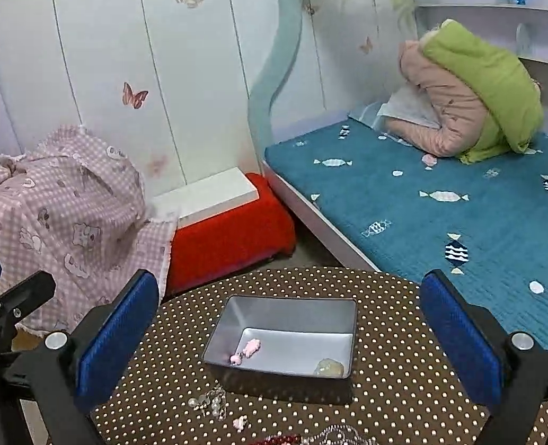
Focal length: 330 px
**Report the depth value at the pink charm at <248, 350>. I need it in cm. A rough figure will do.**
Somewhere near 37 centimetres.

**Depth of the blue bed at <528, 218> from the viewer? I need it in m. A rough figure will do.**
Around 0.78 metres.

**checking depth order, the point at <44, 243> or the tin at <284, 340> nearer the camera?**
I'd say the tin at <284, 340>.

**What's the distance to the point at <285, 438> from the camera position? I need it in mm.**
Looks like 271 millimetres.

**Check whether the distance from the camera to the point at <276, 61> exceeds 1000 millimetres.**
yes

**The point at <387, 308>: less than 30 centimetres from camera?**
no

